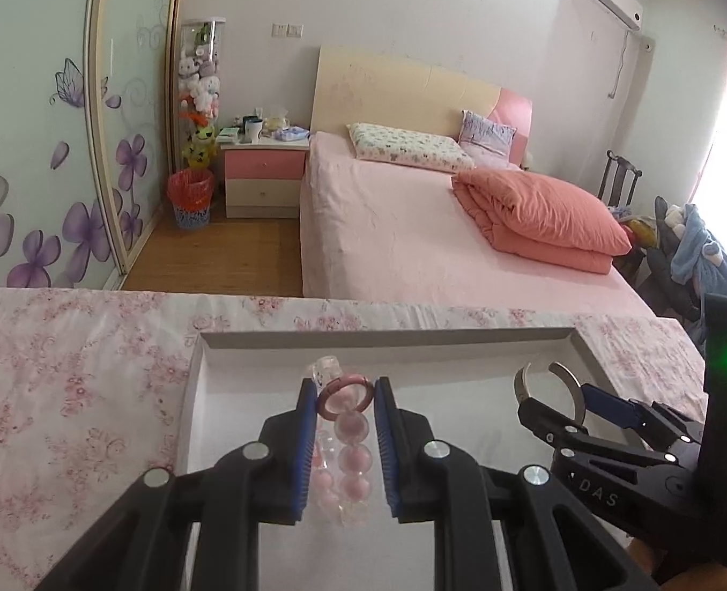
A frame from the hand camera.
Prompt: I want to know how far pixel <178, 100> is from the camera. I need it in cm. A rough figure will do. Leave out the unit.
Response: 141

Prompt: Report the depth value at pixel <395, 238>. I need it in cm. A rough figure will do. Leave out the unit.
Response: 102

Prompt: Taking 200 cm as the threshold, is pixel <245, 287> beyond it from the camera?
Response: no

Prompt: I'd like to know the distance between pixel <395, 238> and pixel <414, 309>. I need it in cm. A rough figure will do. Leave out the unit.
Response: 74

